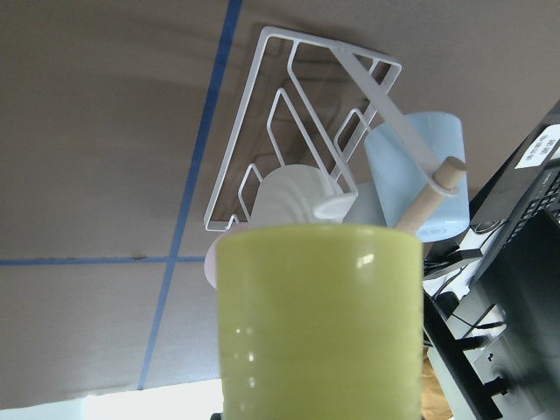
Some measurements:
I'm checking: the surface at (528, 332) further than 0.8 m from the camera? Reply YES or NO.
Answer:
NO
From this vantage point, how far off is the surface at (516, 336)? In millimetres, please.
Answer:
around 650 mm
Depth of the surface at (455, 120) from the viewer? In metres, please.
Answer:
around 0.301 m
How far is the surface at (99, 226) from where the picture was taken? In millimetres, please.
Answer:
around 418 mm
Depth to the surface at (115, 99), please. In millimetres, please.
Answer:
around 322 mm
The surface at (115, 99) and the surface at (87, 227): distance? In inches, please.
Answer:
around 6.1 in
